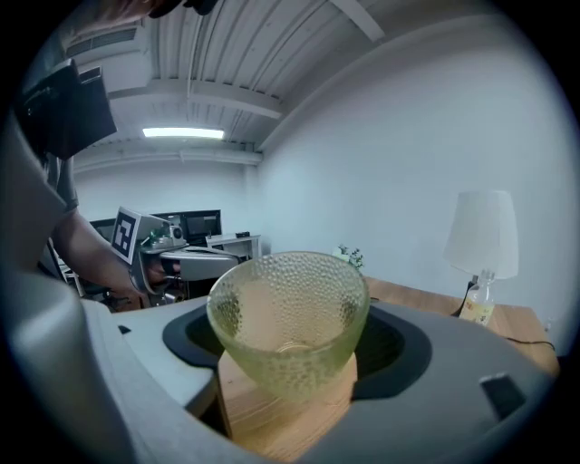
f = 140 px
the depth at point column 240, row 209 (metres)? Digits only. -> 2.8
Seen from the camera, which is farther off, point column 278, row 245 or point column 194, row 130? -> point column 278, row 245
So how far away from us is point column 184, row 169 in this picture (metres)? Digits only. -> 2.2
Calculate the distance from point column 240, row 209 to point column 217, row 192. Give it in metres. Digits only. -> 0.6
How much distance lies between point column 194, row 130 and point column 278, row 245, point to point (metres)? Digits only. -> 1.9
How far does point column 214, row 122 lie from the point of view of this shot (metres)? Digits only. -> 1.7
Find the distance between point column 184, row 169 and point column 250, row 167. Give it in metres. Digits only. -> 1.3
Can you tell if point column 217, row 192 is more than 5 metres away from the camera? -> No.
